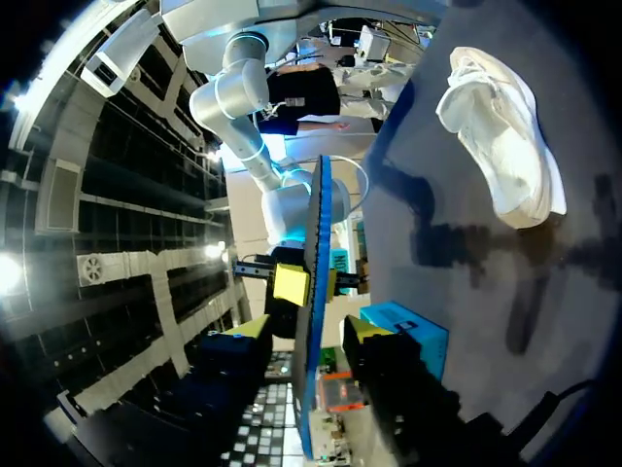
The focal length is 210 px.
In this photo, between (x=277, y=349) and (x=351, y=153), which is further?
(x=277, y=349)

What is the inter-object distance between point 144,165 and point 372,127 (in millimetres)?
5157

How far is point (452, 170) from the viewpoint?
1.092 ft

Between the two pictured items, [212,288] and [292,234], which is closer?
[292,234]

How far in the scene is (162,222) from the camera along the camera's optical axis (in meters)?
4.488

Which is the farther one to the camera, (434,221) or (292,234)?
(434,221)

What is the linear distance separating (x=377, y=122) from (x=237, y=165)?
172.1 centimetres

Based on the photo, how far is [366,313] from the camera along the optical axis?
0.643 m

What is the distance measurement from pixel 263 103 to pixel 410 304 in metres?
0.698

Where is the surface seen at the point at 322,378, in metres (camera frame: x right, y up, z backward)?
(0.227, -2.465, -2.997)

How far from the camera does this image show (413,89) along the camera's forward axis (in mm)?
375

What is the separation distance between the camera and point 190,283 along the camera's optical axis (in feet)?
17.632

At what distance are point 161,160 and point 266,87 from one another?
579.8 centimetres

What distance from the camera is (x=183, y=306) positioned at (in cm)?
495.1

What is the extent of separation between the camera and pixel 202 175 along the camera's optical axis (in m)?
6.095

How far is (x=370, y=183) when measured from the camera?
871mm

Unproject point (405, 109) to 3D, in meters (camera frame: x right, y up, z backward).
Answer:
(0.270, 0.361, -0.446)
